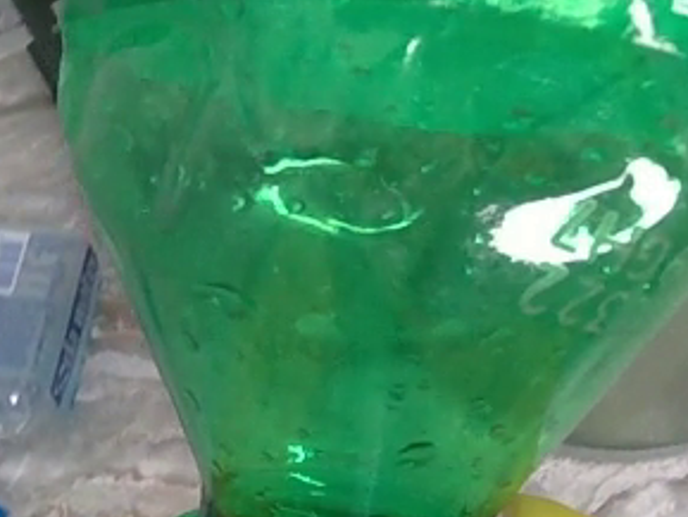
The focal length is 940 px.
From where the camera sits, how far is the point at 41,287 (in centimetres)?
39.9

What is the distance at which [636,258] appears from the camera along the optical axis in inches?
2.54

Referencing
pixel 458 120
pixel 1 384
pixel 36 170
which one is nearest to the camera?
pixel 458 120

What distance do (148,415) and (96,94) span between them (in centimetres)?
37.7

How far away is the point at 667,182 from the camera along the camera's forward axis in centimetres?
6.3

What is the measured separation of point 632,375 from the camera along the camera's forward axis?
348 mm

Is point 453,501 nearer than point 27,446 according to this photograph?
Yes

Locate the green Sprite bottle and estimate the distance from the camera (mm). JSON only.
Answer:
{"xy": [413, 246], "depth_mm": 59}

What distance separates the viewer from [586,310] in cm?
6.5

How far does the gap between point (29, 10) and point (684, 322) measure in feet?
1.28

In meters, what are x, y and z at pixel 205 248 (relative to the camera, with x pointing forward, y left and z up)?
(0.063, 0.009, 0.001)

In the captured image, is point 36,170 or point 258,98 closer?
point 258,98

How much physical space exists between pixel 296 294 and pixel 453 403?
1.4 cm

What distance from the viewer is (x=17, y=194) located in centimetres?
49.8

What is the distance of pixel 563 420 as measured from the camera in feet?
0.23

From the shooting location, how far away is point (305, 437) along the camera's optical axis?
6.5cm

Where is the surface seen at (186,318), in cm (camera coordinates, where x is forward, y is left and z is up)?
(6.6, 1.1, -0.4)

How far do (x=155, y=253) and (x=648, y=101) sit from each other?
35mm
